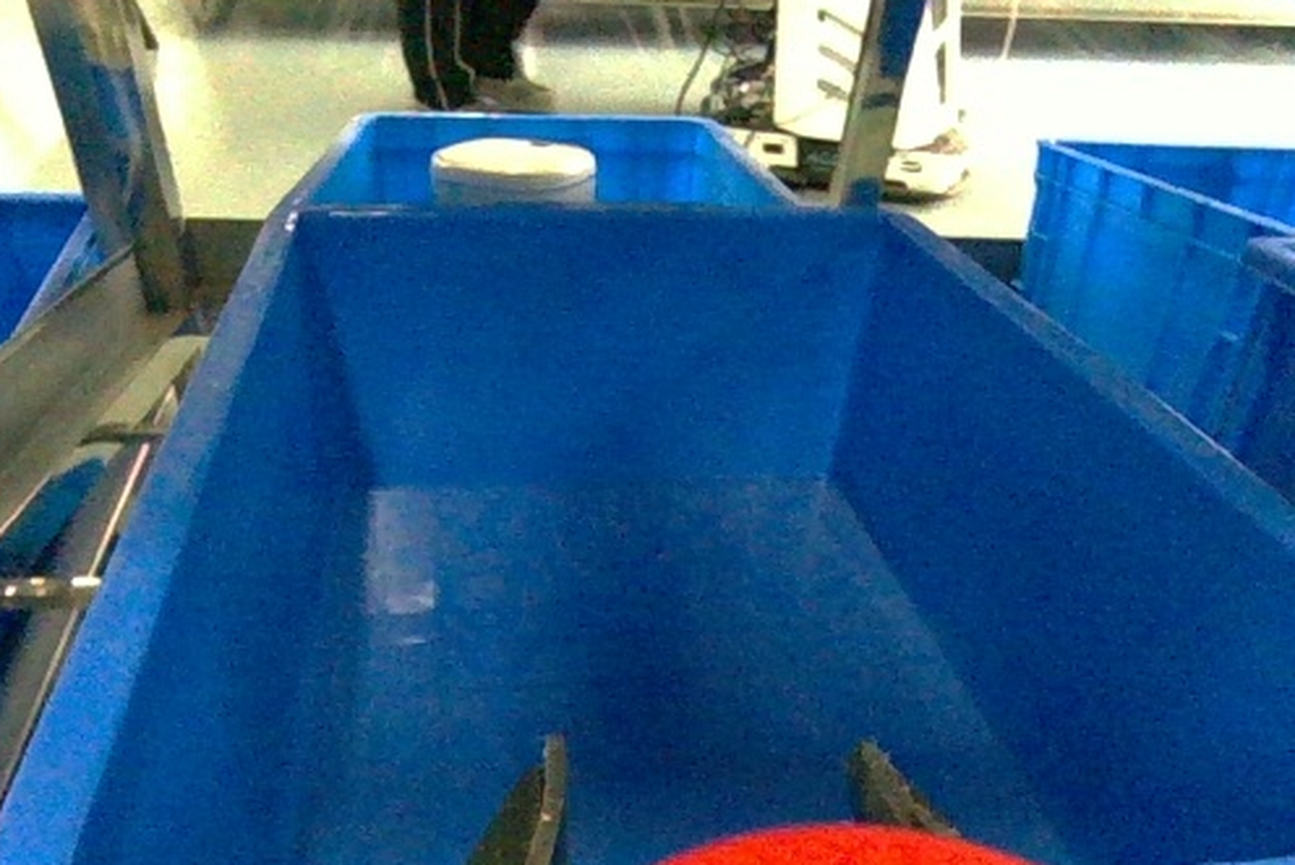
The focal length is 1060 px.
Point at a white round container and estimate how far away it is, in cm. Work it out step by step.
Location: (513, 171)
Edges: (429, 172), (596, 172)
Apparent size = 596 - 429 = 167 px
Real size ≈ 14.2 cm
Depth = focal length * real size / apparent size = 1060 * 14.2 / 167 = 90.1 cm
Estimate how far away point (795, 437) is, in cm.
66.7
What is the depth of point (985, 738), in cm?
49.5
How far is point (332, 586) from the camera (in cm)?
54.5
